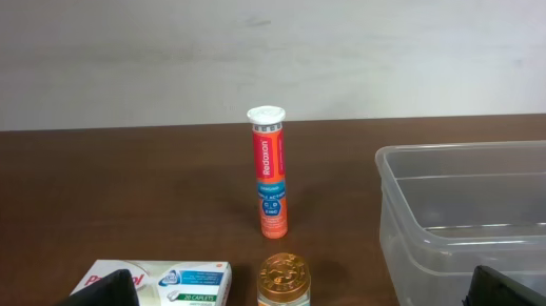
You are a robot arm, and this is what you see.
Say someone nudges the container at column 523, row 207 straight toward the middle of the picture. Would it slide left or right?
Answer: left
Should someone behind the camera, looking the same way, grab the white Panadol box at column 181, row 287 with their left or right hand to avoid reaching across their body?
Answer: left
